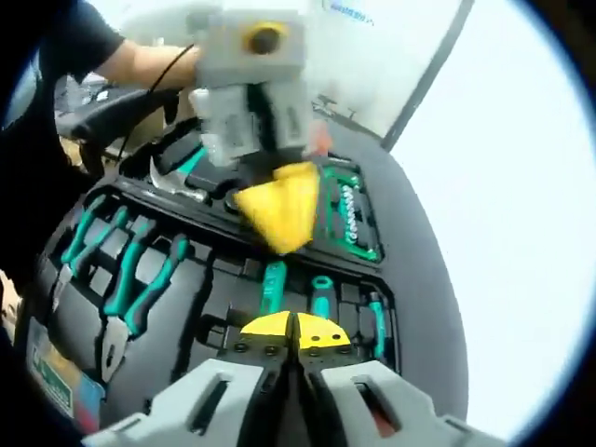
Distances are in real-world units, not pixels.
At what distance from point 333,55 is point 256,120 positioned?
0.826m

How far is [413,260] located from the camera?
0.971ft

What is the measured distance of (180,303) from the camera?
12.1 cm

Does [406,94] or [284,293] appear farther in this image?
[406,94]

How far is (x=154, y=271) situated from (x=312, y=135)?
170 millimetres

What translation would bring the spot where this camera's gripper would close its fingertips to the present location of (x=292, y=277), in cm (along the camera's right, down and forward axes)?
(-1.4, -0.3, 5.5)

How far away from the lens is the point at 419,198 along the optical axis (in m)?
0.552

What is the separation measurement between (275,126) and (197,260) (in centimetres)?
12.3

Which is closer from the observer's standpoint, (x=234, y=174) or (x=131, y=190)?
(x=131, y=190)

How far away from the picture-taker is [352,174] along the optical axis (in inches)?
14.38

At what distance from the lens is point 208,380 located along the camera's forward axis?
4.4 centimetres

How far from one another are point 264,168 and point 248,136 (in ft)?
0.082

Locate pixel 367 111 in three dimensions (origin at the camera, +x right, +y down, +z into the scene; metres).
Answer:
(0.330, -0.520, 0.766)

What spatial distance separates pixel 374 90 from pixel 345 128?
0.257 m

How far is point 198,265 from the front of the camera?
147mm

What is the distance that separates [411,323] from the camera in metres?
0.198

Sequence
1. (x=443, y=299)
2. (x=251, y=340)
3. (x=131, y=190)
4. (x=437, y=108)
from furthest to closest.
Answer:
1. (x=437, y=108)
2. (x=443, y=299)
3. (x=131, y=190)
4. (x=251, y=340)

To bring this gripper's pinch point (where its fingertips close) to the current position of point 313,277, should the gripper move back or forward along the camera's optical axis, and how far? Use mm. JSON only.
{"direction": "forward", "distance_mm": 62}

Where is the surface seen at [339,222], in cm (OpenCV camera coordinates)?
(5.6, -0.2, 25.3)

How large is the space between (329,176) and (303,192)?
0.212 m

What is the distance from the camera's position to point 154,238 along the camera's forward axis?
0.498ft

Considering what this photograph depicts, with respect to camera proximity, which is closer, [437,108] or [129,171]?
[129,171]

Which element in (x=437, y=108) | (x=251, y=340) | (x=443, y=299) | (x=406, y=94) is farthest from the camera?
(x=406, y=94)

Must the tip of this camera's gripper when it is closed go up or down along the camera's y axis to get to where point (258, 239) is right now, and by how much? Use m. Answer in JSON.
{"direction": "up", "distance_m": 0.040}

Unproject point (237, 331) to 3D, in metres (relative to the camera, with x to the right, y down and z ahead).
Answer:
(-0.047, 0.086, 0.134)

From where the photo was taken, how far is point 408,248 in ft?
1.031

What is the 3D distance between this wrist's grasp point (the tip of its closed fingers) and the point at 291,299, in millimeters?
37
